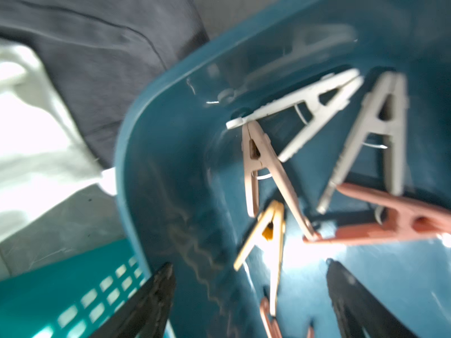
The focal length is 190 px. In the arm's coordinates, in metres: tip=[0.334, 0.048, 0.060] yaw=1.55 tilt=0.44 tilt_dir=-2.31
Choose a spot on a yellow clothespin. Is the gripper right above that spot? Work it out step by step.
Yellow clothespin: at (265, 237)
Going straight down, the gripper lands at: (265, 235)
Offset right in the picture ≈ 0.000 m
Offset up in the picture ≈ -0.001 m
Picture right, in the arm's axes = (cos(yaw), sin(yaw)) = (cos(1.55), sin(1.55)) = (0.021, 1.000)
Picture up, in the arm's axes = (-sin(yaw), cos(yaw)) = (-1.000, 0.021)
Move = offset right × picture right + offset up × picture up = 0.000 × (0.021, 1.000) + (-0.001) × (-1.000, 0.021) = (0.001, 0.000) m
Goal = tip + move = (0.334, 0.048) + (0.001, 0.000) = (0.335, 0.048) m
Length of the move = √(0.001² + 0.000²) = 0.001 m
Lined up (within 0.02 m)? 0.001 < 0.02, so yes
